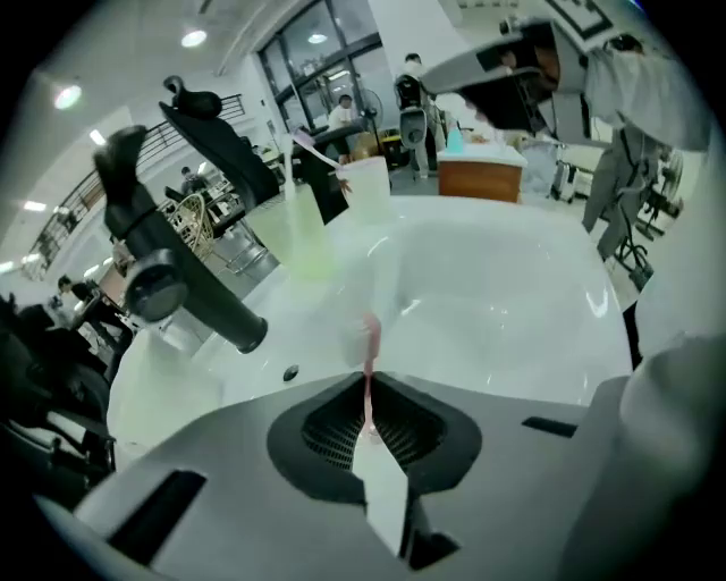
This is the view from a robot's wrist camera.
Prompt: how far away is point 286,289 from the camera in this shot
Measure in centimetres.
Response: 19.7

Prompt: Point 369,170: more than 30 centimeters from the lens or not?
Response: No

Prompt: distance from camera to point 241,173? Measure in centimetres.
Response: 39.0

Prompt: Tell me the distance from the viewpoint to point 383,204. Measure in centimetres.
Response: 24.9

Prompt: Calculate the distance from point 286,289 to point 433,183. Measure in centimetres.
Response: 227.4

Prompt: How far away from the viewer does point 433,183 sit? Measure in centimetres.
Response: 180.8

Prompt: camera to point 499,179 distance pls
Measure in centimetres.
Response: 55.9

